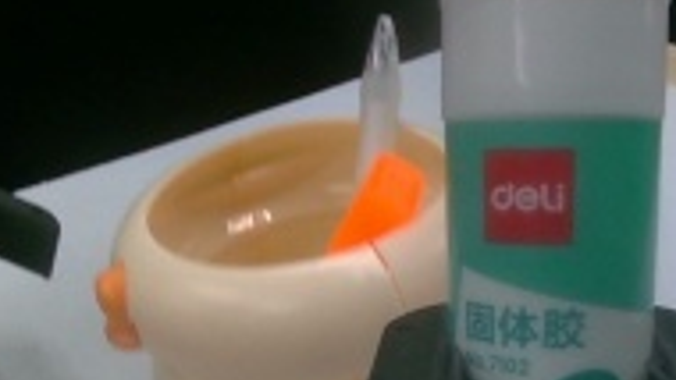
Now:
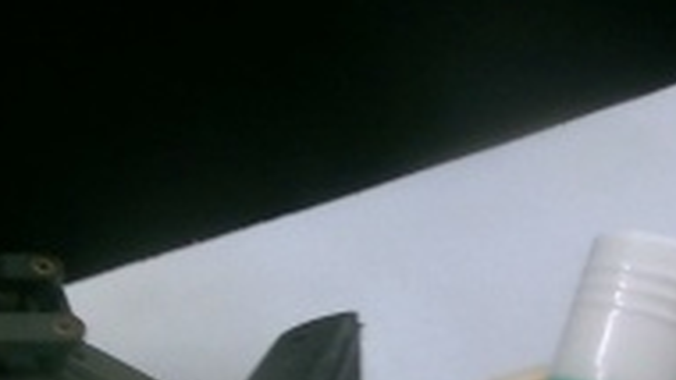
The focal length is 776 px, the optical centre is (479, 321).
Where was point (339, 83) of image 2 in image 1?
[174, 81]
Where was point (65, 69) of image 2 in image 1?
out of view
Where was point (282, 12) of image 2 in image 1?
[112, 16]
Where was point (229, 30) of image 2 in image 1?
[61, 33]
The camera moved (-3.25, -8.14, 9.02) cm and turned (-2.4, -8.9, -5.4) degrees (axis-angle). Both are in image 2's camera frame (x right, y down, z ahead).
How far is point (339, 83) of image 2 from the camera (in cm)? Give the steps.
Same point in image 1: (174, 81)
Lens distortion: small
Corrected for the turn = (174, 81) rotated by (2.4, 8.9, 5.4) degrees = (327, 35)
Parallax in y = 35 - 83 = -48 px
Pixels from centre = 35 - 321 = -286 px
Depth = (focal length · move down - pixels from centre · move ahead) / parallax = (776 · (-8.14) - (-286) · 9.02) / (-48) = (-6316.64 - (-2579.72)) / (-48) = -3736.92 / (-48) = 77.9 cm
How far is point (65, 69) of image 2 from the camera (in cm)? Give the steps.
Same point in image 1: out of view, so can't triangulate
Depth by eye ≈ 65.8 cm
